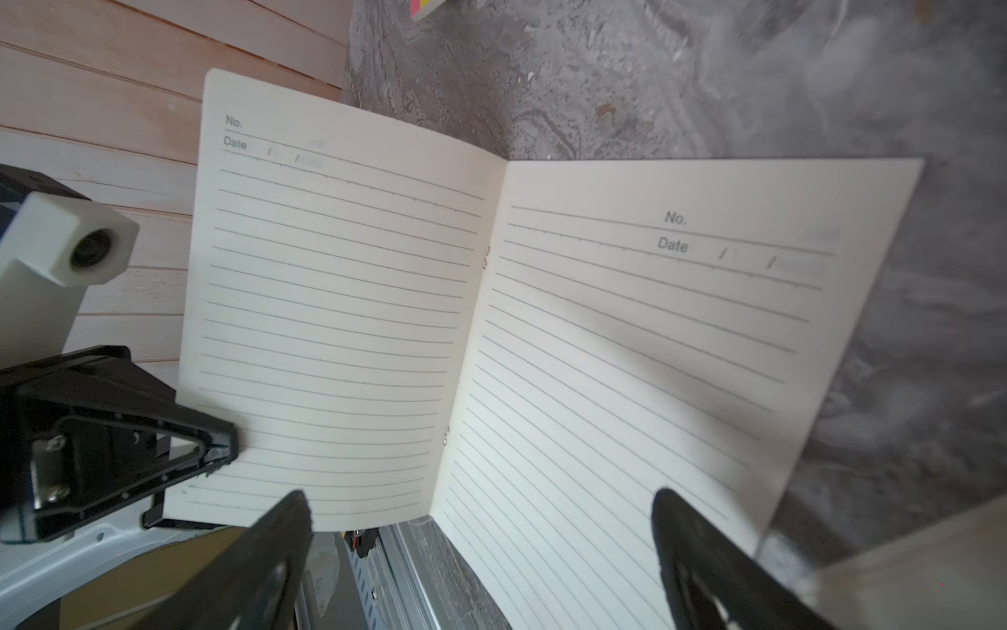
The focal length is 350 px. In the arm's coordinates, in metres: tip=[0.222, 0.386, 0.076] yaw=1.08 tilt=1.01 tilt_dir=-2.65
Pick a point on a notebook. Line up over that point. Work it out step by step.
Notebook: pixel (484, 342)
Where the gripper would land: (618, 457)
Gap right in the picture ≈ -0.082 m
Gap up in the picture ≈ 0.037 m
Picture right, in the arm's axes = (cos(yaw), sin(yaw)) = (cos(1.08), sin(1.08)) = (0.471, 0.882)
Picture up, in the arm's axes = (-sin(yaw), cos(yaw)) = (-0.882, 0.471)
Move = gap right × picture right + gap up × picture up = -0.082 × (0.471, 0.882) + 0.037 × (-0.882, 0.471) = (-0.071, -0.055) m
Goal = tip + move = (0.222, 0.386) + (-0.071, -0.055) = (0.151, 0.331) m
Distance to move = √((-0.071)² + (-0.055)²) = 0.090 m
Lined up to begin with (within 0.02 m)? 0.090 ≥ 0.02, so no
